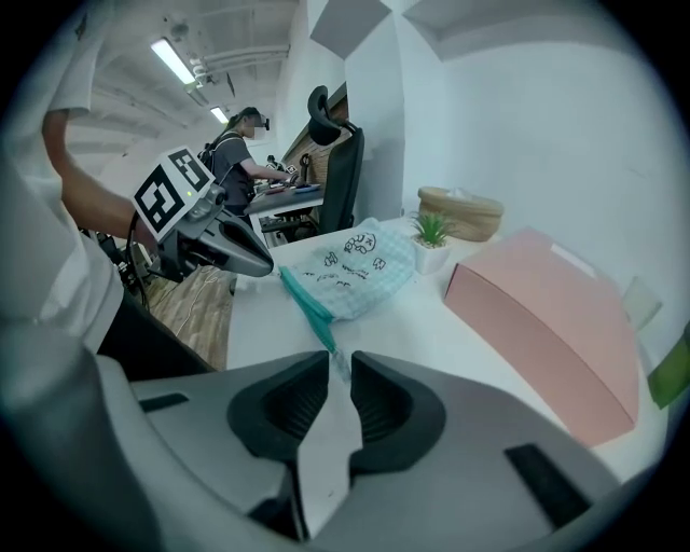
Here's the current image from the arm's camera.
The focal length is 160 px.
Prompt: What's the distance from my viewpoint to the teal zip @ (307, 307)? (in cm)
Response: It's about 18.3 cm away.

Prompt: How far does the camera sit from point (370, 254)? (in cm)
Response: Roughly 21.7 cm.

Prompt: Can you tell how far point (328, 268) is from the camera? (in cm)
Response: The depth is 23.8 cm.

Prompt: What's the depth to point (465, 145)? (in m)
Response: Estimated at 0.380 m.

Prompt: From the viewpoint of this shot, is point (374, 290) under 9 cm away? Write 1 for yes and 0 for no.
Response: 0

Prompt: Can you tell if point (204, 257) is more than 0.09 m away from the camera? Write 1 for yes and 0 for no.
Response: 1

